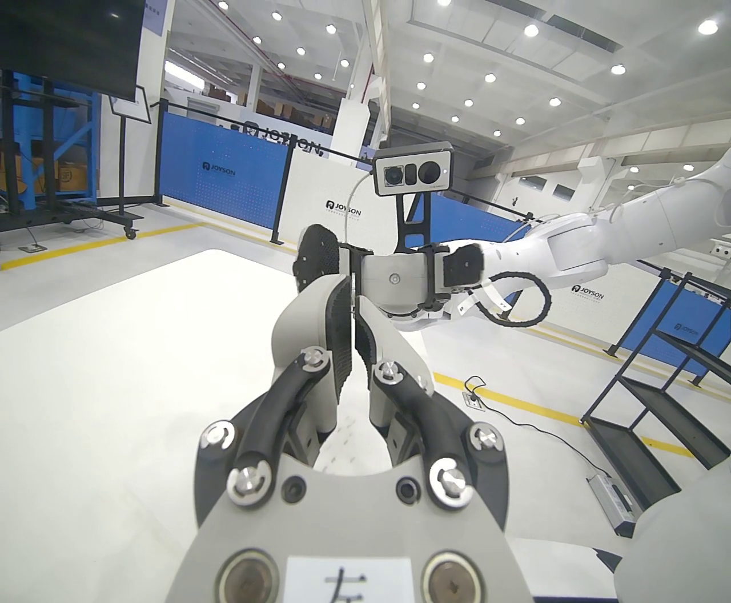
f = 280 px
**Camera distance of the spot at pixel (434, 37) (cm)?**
About 363.4 cm

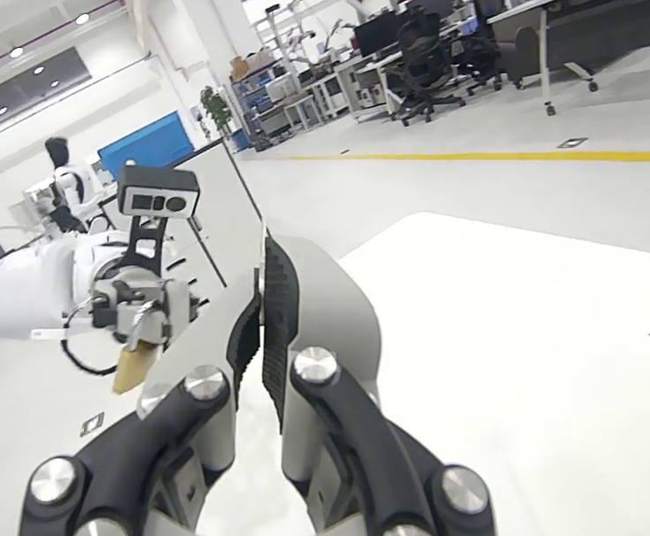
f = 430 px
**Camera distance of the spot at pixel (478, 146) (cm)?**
About 333.8 cm

